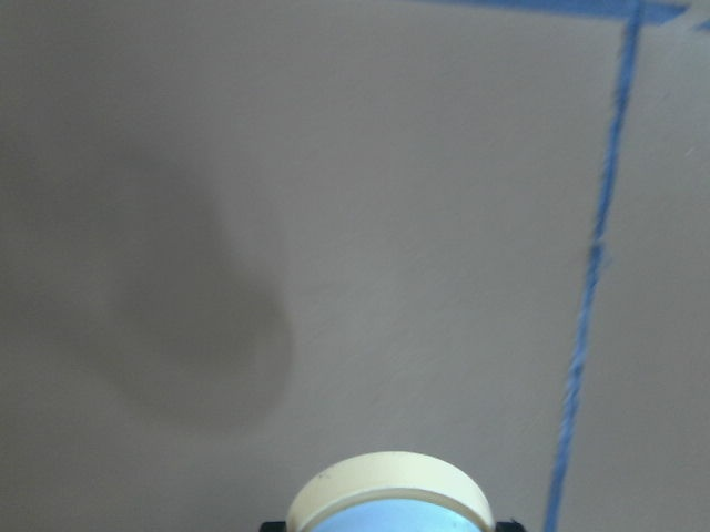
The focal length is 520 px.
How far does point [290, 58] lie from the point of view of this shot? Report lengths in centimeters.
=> The depth is 18.8 cm.
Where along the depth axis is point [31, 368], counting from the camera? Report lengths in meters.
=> 0.184 m.
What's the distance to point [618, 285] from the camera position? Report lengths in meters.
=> About 0.274 m.
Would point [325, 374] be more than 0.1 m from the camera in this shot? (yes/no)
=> Yes.
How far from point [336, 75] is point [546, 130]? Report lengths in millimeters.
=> Straight line: 102 mm.
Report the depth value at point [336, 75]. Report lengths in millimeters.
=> The depth is 196 mm.
